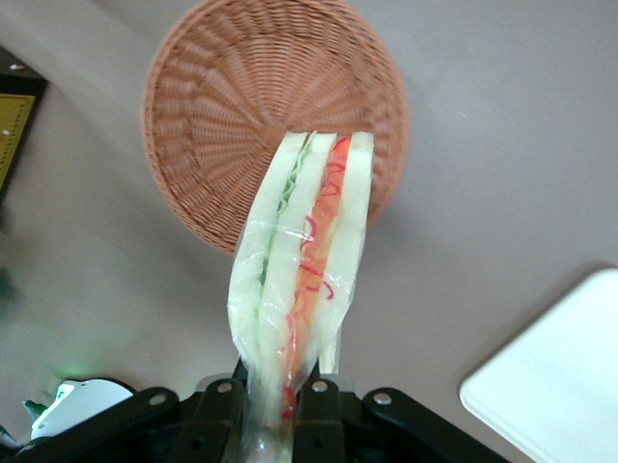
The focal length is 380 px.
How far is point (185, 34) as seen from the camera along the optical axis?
1.282 feet

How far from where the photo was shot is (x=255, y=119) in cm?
44.5

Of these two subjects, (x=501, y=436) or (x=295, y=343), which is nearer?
(x=295, y=343)

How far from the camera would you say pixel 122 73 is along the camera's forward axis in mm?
460

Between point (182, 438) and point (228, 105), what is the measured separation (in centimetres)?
41.9

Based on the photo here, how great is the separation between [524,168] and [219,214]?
36.3 centimetres

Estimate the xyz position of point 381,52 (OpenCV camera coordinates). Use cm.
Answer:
(6.8, -17.9, 36.2)

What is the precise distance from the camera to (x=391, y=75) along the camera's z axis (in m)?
0.367

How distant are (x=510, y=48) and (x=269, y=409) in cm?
42.8

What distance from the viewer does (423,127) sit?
1.389ft

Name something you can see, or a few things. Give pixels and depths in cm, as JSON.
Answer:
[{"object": "tray", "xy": [555, 386], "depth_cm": 49.1}, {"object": "sandwich", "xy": [304, 280], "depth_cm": 13.9}, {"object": "basket", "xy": [222, 116], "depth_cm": 45.0}]

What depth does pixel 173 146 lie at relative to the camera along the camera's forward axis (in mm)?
448

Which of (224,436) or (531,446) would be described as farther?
(531,446)

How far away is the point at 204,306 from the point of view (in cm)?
54.4

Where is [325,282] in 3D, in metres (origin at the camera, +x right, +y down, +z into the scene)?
(0.005, 0.017, 0.141)

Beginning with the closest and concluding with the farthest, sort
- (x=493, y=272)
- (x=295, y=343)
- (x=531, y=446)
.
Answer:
(x=295, y=343) → (x=493, y=272) → (x=531, y=446)

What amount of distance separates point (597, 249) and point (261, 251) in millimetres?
455

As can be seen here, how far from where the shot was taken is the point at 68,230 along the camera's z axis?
54.2 cm
